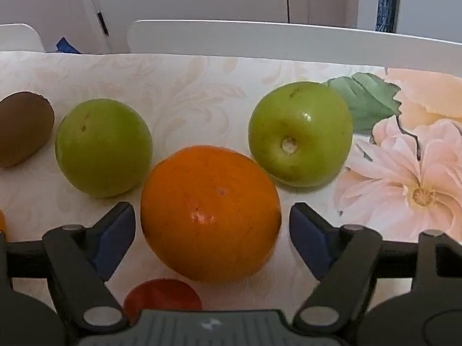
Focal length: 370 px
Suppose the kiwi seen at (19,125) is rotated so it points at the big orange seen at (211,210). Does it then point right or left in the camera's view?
Right

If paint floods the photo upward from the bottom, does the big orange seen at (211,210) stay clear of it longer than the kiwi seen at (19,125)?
No

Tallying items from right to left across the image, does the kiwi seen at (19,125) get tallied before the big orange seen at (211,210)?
No

